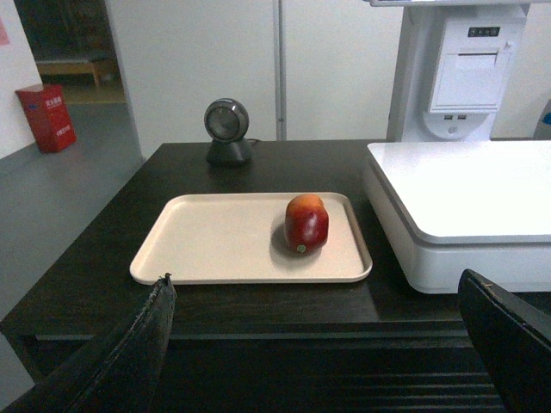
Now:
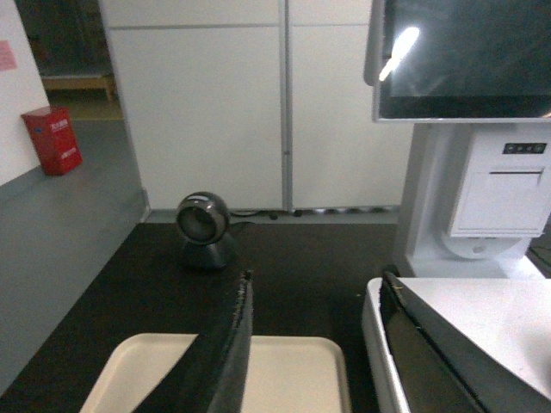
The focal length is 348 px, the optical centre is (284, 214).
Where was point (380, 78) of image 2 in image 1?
out of view
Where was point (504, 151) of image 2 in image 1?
[468, 35]
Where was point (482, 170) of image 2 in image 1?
[453, 52]
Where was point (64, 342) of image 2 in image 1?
[121, 204]
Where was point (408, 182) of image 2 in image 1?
[396, 80]
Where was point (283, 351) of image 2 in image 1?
hidden
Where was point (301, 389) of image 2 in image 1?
hidden
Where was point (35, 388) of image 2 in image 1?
[108, 226]
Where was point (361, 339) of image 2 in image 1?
[362, 196]
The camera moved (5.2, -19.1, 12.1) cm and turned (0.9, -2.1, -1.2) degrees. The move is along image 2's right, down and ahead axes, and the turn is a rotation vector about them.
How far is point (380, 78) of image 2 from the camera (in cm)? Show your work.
Same point in image 1: out of view, so can't triangulate
Depth ≈ 37.1 cm
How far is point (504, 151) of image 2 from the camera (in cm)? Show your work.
Same point in image 1: (468, 35)
Lens distortion: small
Corrected for the turn = (468, 35) rotated by (-0.9, 2.1, 1.2) degrees = (487, 42)
Disparity in y = 42 - 151 = -109 px
Pixels from centre = 42 - 214 = -172 px
Depth = (focal length × move down - pixels from centre × move ahead) / disparity = (348 × (-19.1) - (-172) × 12.1) / (-109) = (-6646.8 - (-2081.2)) / (-109) = -4565.6 / (-109) = 41.9 cm
